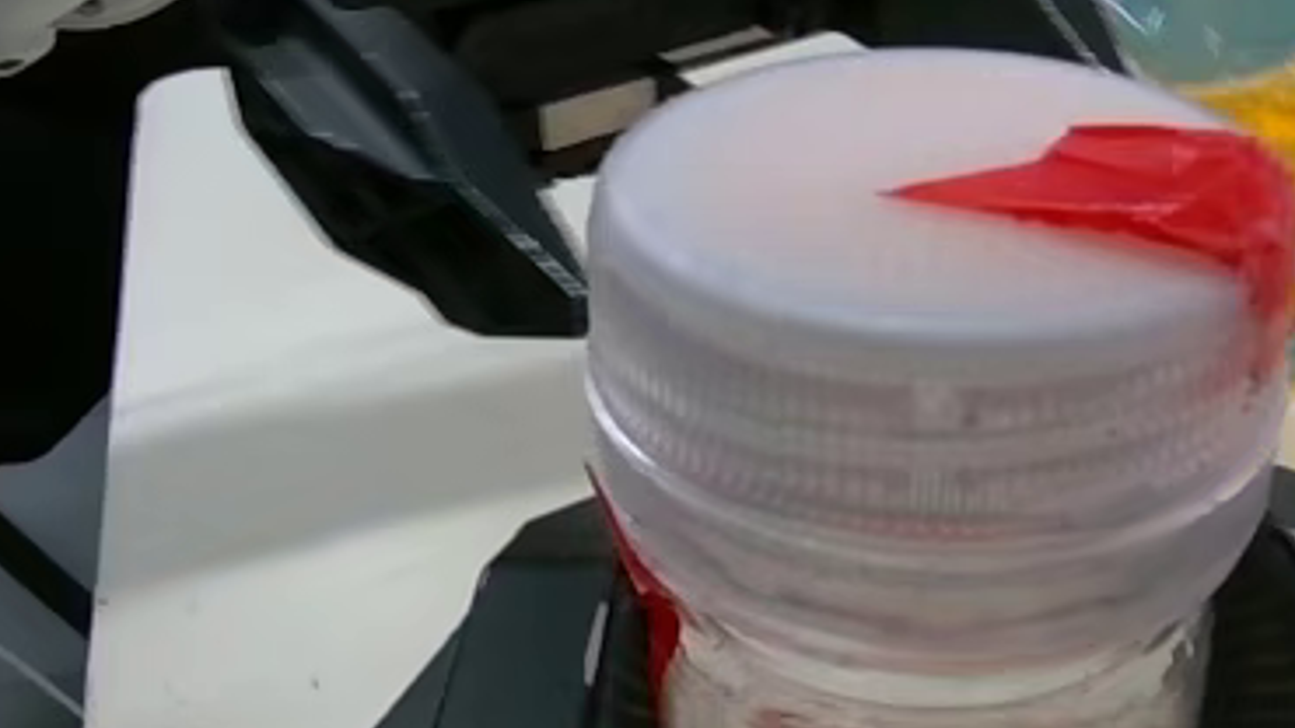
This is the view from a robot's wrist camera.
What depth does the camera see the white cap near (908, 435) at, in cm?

6.2 cm

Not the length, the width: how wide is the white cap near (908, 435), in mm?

33 mm

